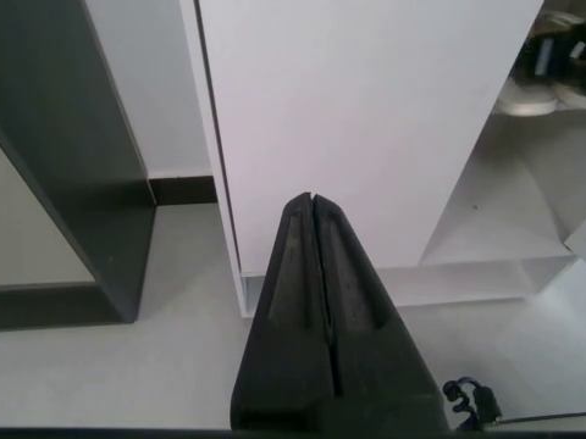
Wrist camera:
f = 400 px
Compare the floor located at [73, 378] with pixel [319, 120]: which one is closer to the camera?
Pixel [319, 120] sits closer.

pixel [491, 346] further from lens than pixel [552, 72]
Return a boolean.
true

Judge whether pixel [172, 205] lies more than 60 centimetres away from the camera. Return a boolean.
true

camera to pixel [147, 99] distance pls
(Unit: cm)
It's 64.3 centimetres away.

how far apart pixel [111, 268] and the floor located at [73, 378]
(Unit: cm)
About 20.4 centimetres.

